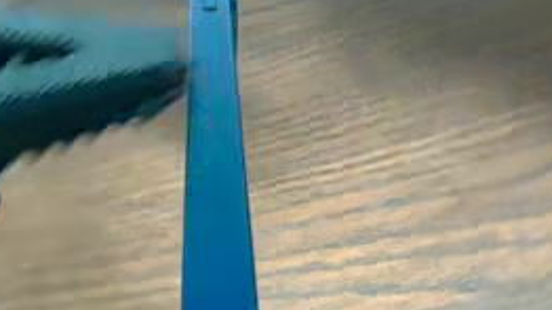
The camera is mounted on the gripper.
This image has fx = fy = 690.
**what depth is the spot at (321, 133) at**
40.5 cm

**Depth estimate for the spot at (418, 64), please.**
40.6 cm

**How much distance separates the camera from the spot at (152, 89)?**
9.0 cm

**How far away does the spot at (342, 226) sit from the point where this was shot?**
38.8 cm

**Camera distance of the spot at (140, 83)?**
8.8 cm

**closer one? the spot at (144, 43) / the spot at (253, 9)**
the spot at (144, 43)

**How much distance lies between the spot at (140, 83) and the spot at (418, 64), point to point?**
33.5 cm

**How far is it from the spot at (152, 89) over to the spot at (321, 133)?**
31.8 cm

